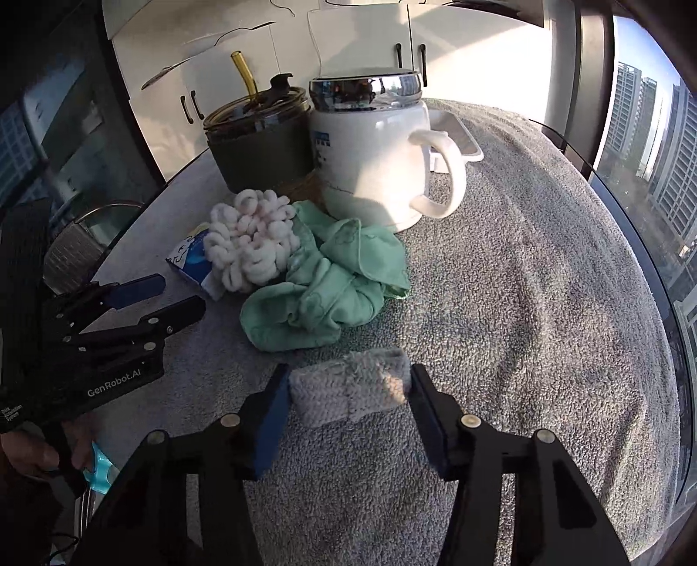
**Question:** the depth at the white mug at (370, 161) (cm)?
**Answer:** 15.0 centimetres

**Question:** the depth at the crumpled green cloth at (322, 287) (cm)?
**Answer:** 12.1 centimetres

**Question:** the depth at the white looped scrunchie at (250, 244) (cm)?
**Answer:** 14.5 centimetres

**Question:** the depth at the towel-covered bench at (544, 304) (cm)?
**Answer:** 14.6 centimetres

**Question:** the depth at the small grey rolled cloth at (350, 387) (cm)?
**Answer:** 9.9 centimetres

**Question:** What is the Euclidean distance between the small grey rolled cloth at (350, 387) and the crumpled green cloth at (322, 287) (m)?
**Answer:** 0.047 metres

